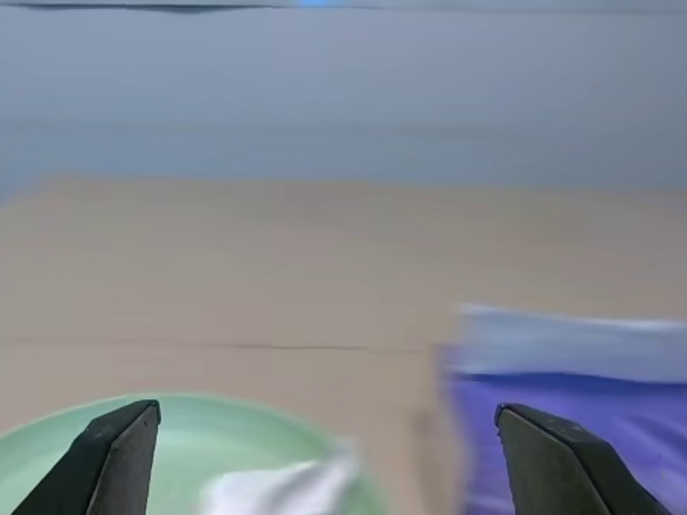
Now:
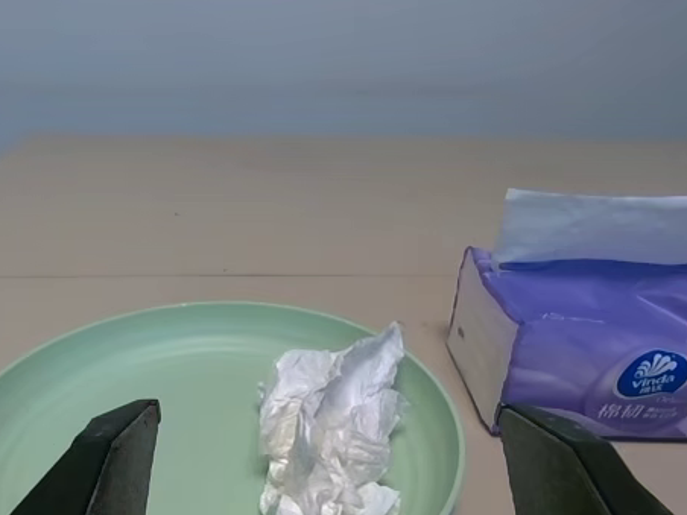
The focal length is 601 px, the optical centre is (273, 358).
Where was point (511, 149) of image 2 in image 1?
[528, 202]
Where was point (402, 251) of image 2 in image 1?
[395, 322]
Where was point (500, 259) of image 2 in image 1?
[467, 369]
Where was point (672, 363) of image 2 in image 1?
hidden
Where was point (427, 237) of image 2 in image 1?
[424, 306]
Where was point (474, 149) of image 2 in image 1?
[490, 201]
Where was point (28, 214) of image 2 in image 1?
[30, 268]
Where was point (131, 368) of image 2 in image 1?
hidden
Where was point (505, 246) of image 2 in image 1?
[470, 358]
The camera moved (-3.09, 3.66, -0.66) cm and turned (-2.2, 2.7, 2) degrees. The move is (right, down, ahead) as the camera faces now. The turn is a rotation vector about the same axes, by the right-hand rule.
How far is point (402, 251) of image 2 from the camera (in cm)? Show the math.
Same point in image 1: (395, 322)
Lens distortion: small
Without the rotation = (395, 322) rotated by (2.2, -2.7, -2) degrees = (364, 295)
Parallax in y = 295 − 251 = 44 px
Pixels from centre = 295 − 358 = -63 px
Depth = (focal length × move down − pixels from centre × move ahead) ÷ parallax = (601 × 3.66 − (-63) × (-0.66)) ÷ 44 = (2199.66 − 41.58) ÷ 44 = 2158.08 ÷ 44 = 49.0 cm
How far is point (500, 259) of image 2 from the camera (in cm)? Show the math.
Same point in image 1: (467, 369)
Lens distortion: small
Without the rotation = (467, 369) rotated by (2.2, -2.7, -2) degrees = (436, 340)
Parallax in y = 340 − 259 = 81 px
Pixels from centre = 340 − 358 = -18 px
Depth = (focal length × move down − pixels from centre × move ahead) ÷ parallax = (601 × 3.66 − (-18) × (-0.66)) ÷ 81 = (2199.66 − 11.88) ÷ 81 = 2187.78 ÷ 81 = 27.0 cm
